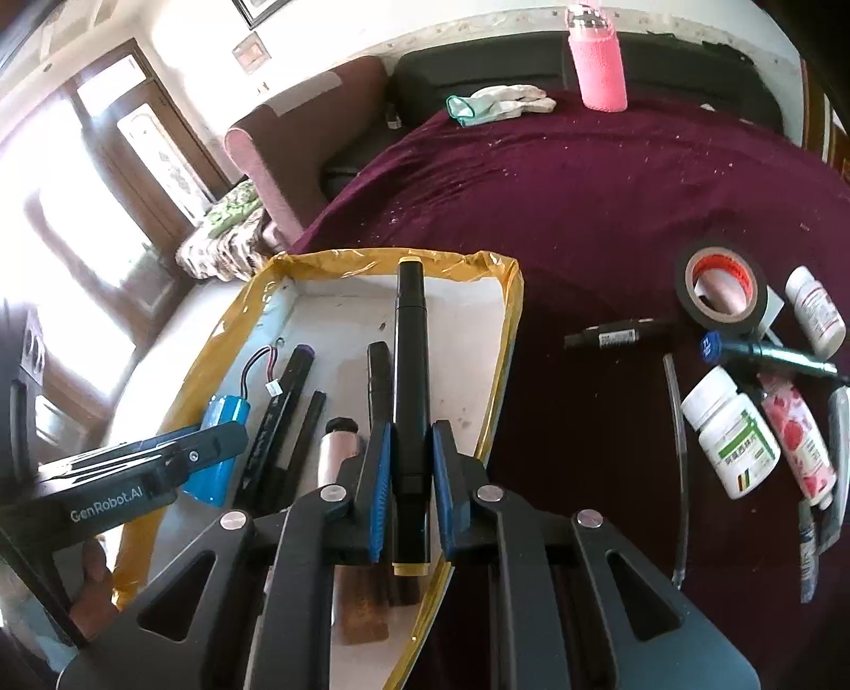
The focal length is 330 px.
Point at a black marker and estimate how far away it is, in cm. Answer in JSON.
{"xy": [410, 403], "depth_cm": 12.1}
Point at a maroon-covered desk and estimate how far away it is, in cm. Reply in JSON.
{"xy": [584, 212], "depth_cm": 22.2}
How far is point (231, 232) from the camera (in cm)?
161.0
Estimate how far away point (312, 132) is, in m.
1.097
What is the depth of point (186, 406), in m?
0.180
